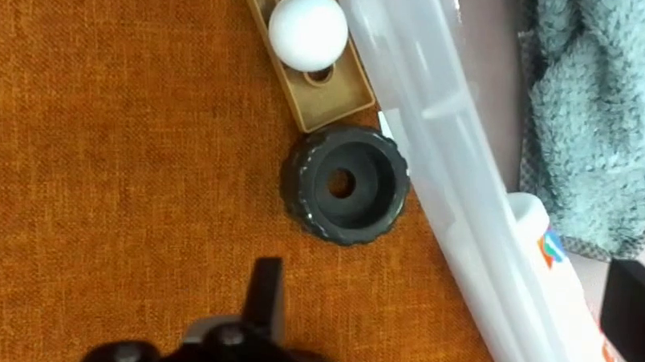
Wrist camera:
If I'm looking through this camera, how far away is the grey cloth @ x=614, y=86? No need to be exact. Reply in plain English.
From where the picture was taken, the grey cloth @ x=614, y=86 is about 29 cm away.

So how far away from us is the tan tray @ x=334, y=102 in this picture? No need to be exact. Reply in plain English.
From where the picture was taken, the tan tray @ x=334, y=102 is about 30 cm away.

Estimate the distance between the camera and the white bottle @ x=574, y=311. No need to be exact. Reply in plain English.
The photo places the white bottle @ x=574, y=311 at a depth of 27 cm.

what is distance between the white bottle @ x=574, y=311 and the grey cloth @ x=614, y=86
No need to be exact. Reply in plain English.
The white bottle @ x=574, y=311 and the grey cloth @ x=614, y=86 sit about 11 cm from each other.

